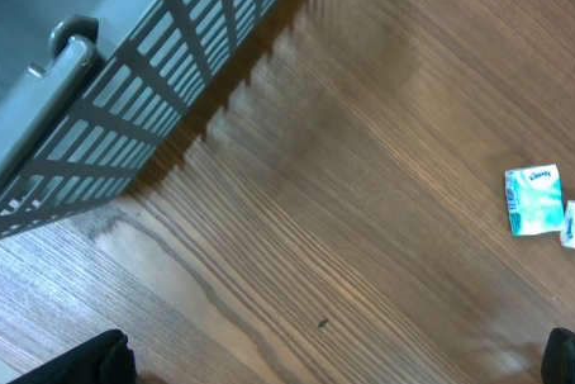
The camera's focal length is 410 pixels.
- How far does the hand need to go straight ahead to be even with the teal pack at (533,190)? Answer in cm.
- around 33.1 cm
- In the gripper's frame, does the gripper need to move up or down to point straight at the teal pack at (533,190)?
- down
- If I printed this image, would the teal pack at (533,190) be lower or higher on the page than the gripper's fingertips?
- higher
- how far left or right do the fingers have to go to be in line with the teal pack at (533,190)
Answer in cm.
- right: 20.8 cm
